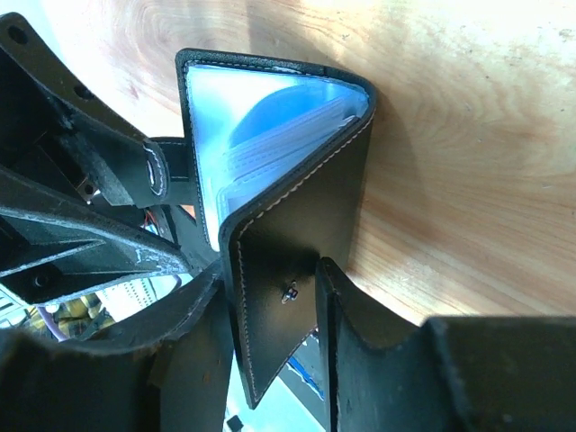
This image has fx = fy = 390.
the card holder at x=279, y=112 forward distance from tips along the approach axis: 41 mm
